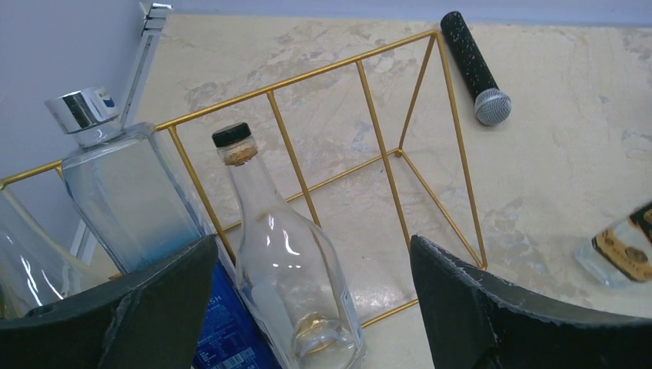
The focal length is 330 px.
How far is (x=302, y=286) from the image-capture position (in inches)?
11.27

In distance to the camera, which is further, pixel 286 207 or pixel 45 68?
pixel 45 68

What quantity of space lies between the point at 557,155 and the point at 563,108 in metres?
0.10

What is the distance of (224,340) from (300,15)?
1.844 feet

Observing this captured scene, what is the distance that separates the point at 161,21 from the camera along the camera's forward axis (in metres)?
0.61

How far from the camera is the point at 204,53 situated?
563 millimetres

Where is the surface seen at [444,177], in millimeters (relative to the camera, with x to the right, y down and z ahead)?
(163, -14, 475)

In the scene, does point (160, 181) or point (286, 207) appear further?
point (286, 207)

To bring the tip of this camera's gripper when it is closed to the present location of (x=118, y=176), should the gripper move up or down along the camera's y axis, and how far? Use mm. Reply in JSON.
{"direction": "up", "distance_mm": 31}

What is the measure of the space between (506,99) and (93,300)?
1.752 feet

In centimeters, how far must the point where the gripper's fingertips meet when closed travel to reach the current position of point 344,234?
29.0

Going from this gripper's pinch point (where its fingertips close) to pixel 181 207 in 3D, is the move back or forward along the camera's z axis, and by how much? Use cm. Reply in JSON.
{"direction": "forward", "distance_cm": 8.4}

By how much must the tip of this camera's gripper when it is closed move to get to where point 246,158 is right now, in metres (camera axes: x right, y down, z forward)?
(-0.055, -0.046, 0.099)

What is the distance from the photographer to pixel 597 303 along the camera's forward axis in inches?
16.03

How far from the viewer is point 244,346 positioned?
0.28m

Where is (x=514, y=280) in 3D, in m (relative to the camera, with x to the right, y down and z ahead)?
(0.233, 0.119, 0.416)

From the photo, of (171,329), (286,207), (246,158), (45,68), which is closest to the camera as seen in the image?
(171,329)

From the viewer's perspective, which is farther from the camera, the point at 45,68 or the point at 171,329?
the point at 45,68

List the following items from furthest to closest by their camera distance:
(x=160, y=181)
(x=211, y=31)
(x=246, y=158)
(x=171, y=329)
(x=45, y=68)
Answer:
(x=211, y=31) → (x=45, y=68) → (x=246, y=158) → (x=160, y=181) → (x=171, y=329)

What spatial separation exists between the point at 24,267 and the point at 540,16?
2.759 feet

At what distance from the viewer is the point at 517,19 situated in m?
0.63

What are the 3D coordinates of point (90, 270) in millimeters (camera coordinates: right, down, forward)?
(-176, 61, 238)

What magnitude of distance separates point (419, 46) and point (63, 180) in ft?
1.85

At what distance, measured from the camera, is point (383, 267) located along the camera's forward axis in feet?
1.37

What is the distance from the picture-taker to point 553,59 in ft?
1.93

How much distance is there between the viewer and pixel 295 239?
279 mm

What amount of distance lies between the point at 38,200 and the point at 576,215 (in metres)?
0.71
